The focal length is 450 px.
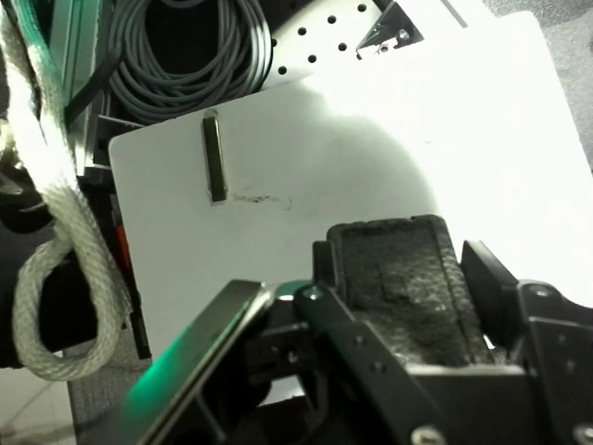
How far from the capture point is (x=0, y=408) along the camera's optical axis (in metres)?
1.272

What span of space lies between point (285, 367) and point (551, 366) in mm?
64

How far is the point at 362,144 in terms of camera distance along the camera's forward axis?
0.974 ft

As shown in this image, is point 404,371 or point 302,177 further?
point 302,177

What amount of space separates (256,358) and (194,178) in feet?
0.721

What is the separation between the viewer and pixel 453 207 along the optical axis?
28.0cm

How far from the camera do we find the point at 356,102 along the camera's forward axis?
0.301 metres

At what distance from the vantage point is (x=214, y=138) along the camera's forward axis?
0.315m

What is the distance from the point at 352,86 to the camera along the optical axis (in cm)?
30.2

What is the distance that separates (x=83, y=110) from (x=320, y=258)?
0.273m

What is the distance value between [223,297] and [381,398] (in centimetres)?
5.5

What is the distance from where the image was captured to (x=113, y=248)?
36.0 cm

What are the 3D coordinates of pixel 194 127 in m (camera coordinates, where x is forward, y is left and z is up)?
(0.320, 0.071, 0.066)

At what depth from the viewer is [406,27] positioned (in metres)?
0.317

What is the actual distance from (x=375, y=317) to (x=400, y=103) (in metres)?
0.192

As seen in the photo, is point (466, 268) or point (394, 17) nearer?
point (466, 268)

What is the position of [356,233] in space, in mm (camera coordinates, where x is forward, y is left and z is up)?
(164, -22, -4)

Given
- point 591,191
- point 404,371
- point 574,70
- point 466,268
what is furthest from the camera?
point 574,70

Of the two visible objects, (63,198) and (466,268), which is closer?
(466,268)

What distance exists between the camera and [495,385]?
0.090 metres

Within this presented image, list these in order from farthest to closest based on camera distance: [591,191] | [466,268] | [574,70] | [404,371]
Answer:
[574,70] → [591,191] → [466,268] → [404,371]

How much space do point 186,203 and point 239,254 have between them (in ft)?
0.173

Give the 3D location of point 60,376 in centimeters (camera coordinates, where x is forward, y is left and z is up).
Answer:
(35.4, 17.8, -11.7)
